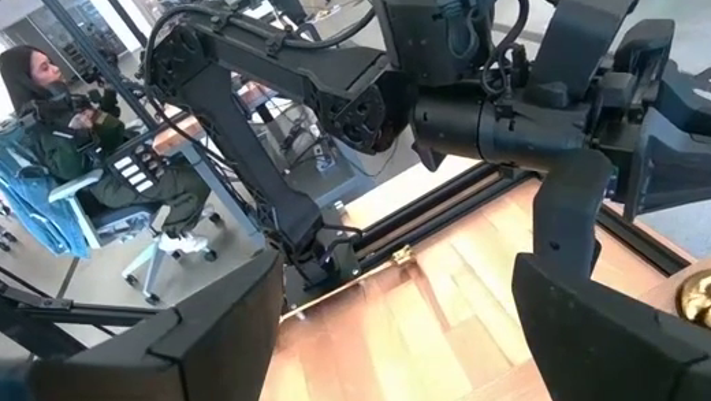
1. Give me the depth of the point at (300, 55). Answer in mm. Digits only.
360
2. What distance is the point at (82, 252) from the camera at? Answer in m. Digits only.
2.287
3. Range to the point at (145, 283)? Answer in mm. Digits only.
2613
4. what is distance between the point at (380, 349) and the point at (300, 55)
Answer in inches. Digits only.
15.0
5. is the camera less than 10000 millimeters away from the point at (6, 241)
yes
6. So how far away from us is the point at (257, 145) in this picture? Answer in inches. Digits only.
21.6
